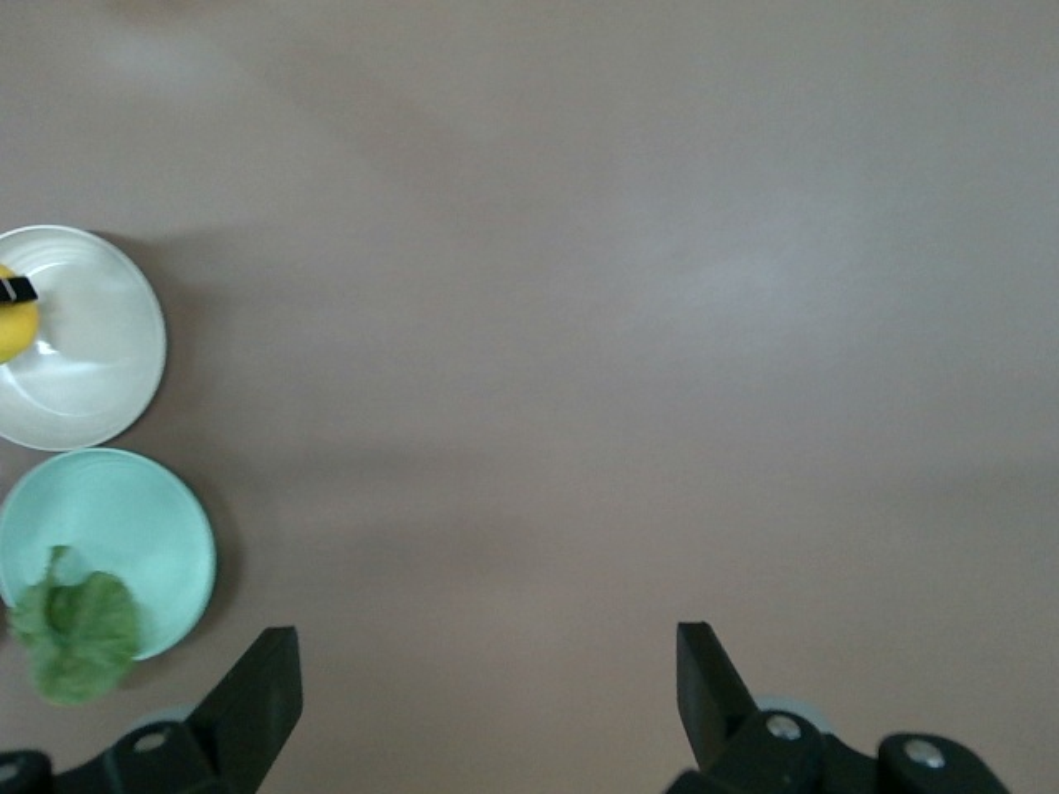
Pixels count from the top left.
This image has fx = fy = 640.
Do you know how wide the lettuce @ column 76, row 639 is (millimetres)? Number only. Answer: 117
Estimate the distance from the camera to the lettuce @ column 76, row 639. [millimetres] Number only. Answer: 561
